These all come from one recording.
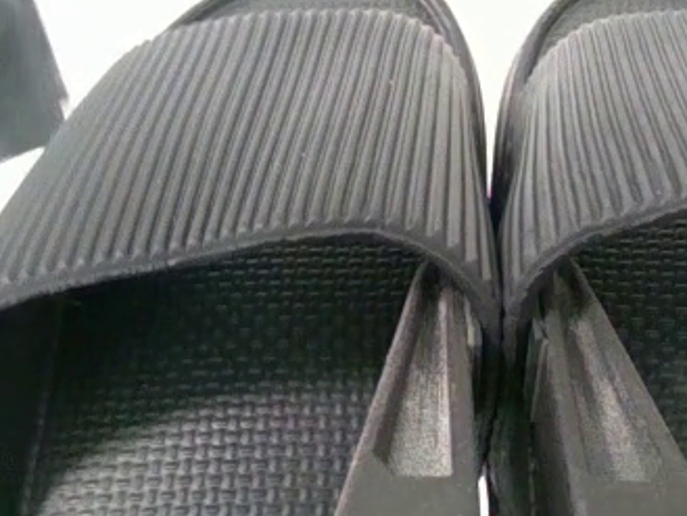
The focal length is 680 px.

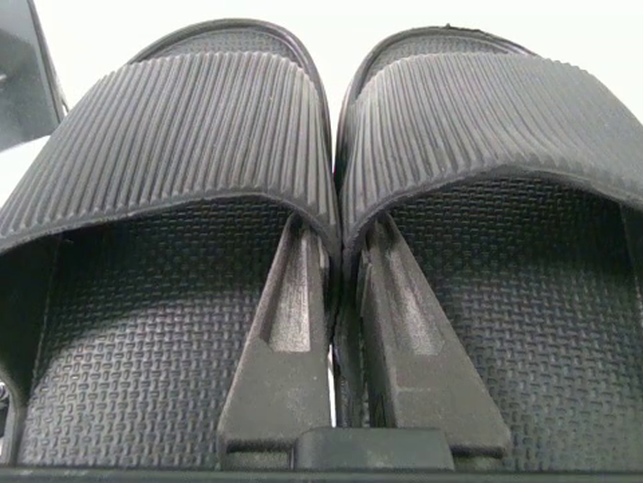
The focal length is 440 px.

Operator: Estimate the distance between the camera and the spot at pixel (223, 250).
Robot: Roughly 0.120 metres from the viewpoint.
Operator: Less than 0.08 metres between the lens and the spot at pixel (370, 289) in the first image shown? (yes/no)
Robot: No.
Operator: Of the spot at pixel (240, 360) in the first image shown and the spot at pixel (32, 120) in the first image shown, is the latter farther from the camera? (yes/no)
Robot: Yes.
